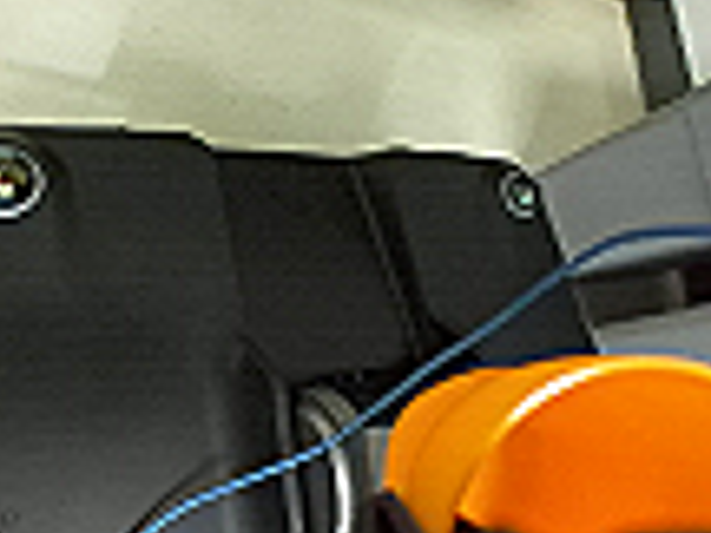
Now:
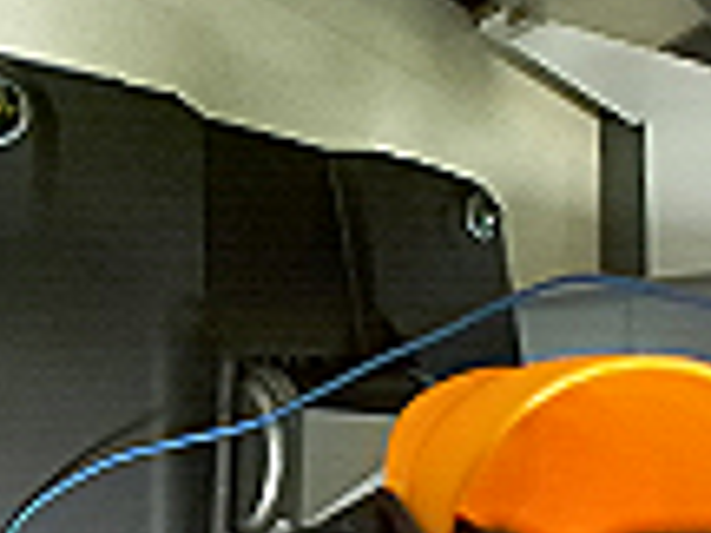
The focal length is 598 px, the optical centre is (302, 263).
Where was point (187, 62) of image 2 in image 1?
[194, 97]
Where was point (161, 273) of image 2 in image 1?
[198, 311]
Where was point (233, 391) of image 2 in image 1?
[291, 420]
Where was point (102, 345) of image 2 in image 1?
[151, 394]
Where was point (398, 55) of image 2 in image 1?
[402, 49]
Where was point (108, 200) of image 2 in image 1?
[134, 249]
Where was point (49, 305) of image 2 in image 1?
[93, 364]
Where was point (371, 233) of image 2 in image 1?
[405, 233]
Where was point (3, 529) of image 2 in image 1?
out of view
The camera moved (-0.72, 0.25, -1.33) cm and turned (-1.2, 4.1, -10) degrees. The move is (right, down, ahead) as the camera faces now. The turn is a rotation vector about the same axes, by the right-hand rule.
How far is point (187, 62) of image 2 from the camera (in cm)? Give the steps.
In image 1: (194, 97)
Lens distortion: small
Without the rotation = (194, 97) rotated by (1.2, -4.1, 10) degrees = (181, 61)
Shift in x = 181 − 187 = -6 px, too small to triangulate
Estimated depth ≈ 85.1 cm
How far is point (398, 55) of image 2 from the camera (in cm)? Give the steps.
In image 1: (402, 49)
Lens distortion: small
Without the rotation = (402, 49) rotated by (1.2, -4.1, 10) degrees = (396, 54)
Shift in x = 396 − 398 = -2 px, too small to triangulate
Estimated depth ≈ 107.8 cm
